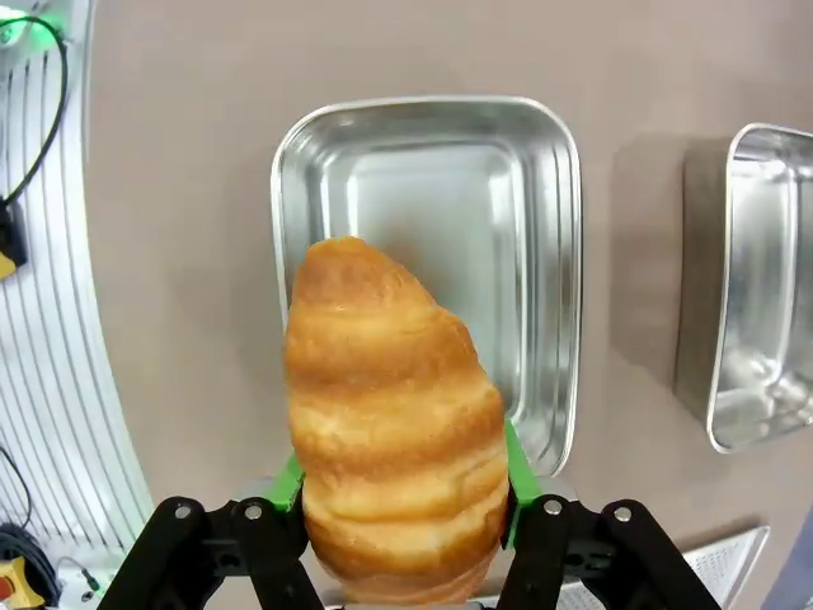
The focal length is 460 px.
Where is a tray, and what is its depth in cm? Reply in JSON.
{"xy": [743, 375], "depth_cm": 26.0}
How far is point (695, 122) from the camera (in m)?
0.223
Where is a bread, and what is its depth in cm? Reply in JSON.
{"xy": [396, 407], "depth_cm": 9.3}
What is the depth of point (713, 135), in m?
0.224
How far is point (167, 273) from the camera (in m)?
0.239
